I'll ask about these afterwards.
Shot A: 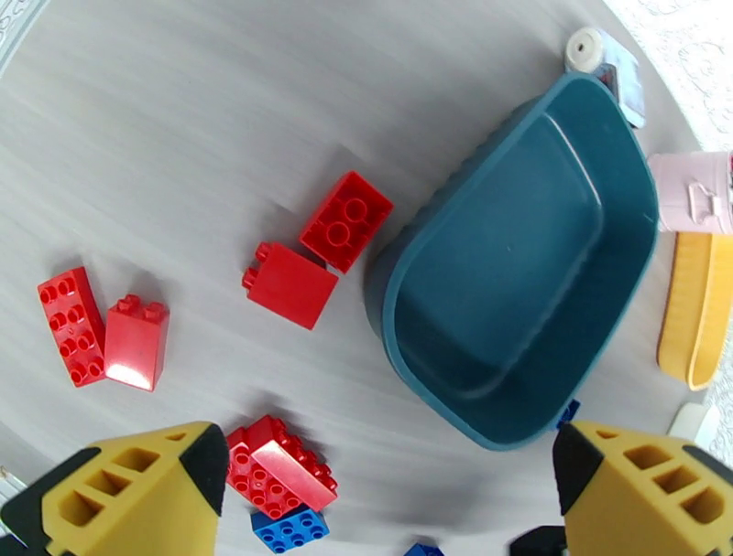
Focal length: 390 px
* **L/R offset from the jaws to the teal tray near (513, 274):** Right 10.1 centimeters
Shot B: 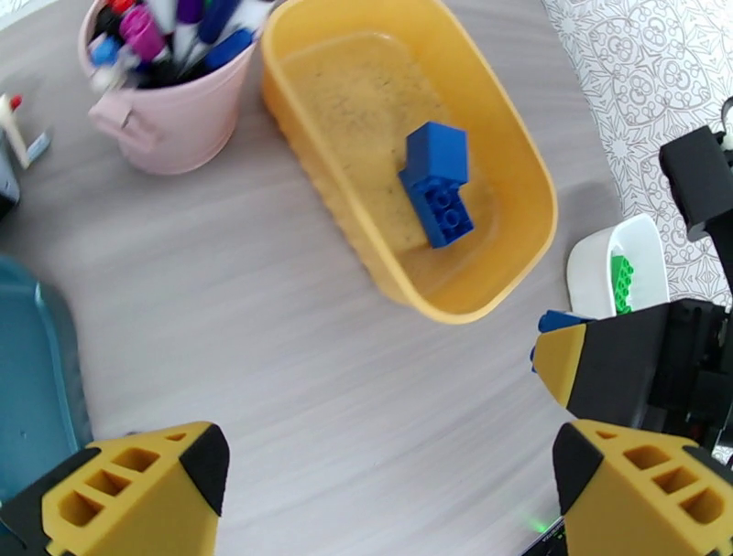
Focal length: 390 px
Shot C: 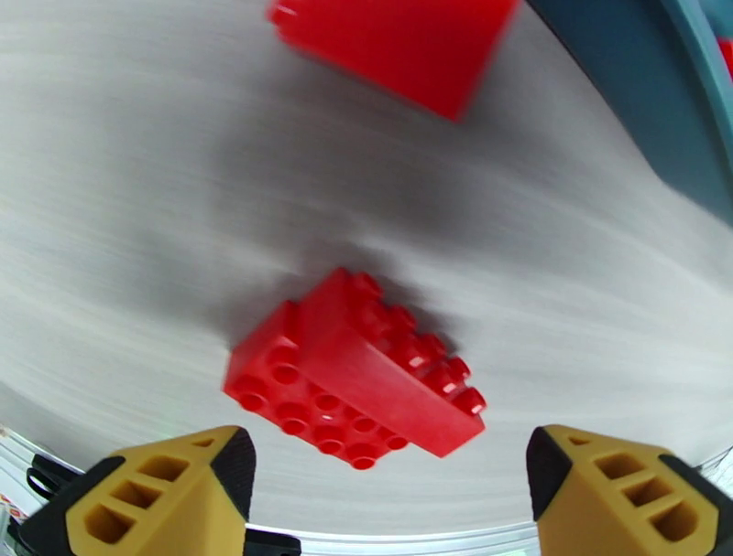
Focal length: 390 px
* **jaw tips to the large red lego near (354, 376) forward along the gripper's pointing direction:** 1.3 centimeters
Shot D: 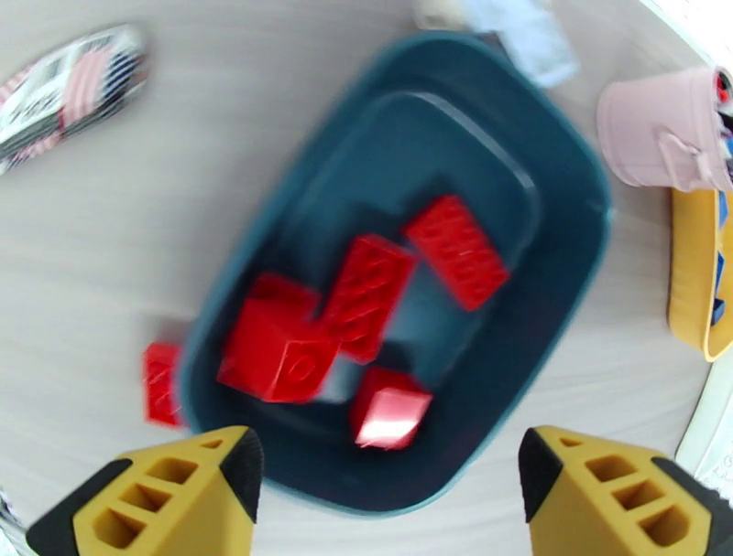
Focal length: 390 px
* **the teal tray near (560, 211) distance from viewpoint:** 21.9 centimeters
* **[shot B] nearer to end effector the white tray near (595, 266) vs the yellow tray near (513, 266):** The yellow tray
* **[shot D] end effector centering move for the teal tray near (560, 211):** Right 11.2 centimeters; up 1.7 centimeters
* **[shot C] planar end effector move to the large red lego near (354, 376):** Left 0.8 centimeters; up 1.8 centimeters
